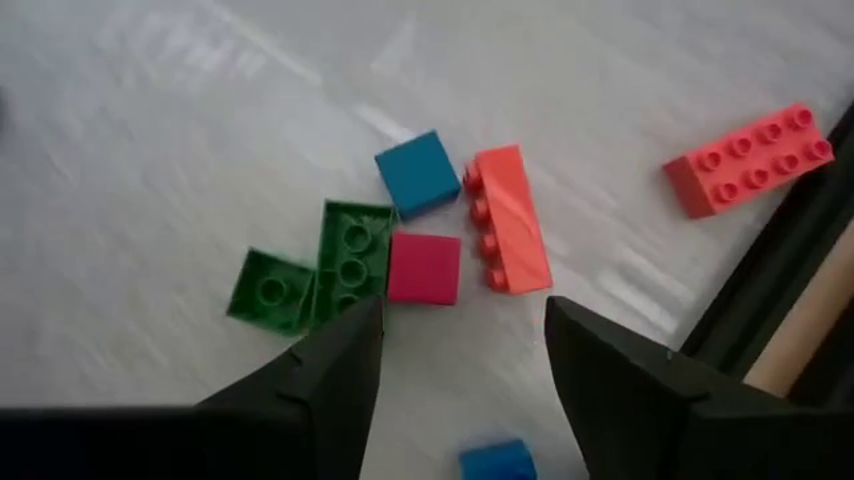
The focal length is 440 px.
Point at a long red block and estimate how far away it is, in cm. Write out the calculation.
Position in the image: (769, 152)
Opposite edges: (735, 132), (762, 191)
Size in pixels = √((762 - 735)² + (191 - 132)²) = 65 px
Physical size ≈ 3.1 cm
Distance from the camera = focal length · physical size / size in pixels = 440 · 3.1 / 65 = 21.0 cm
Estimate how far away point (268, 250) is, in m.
0.22
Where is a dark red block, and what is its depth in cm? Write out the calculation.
Position in the image: (424, 254)
Opposite edges: (389, 266), (458, 272)
Size in pixels = √((458 - 389)² + (272 - 266)²) = 69 px
Physical size ≈ 3.0 cm
Distance from the camera = focal length · physical size / size in pixels = 440 · 3.0 / 69 = 19.1 cm
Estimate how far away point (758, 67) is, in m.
0.23
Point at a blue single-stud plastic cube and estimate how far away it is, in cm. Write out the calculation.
Position in the image: (422, 182)
Opposite edges: (404, 142), (433, 207)
Size in pixels = √((433 - 404)² + (207 - 142)²) = 71 px
Physical size ≈ 3.1 cm
Distance from the camera = focal length · physical size / size in pixels = 440 · 3.1 / 71 = 19.2 cm
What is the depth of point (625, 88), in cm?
23.0
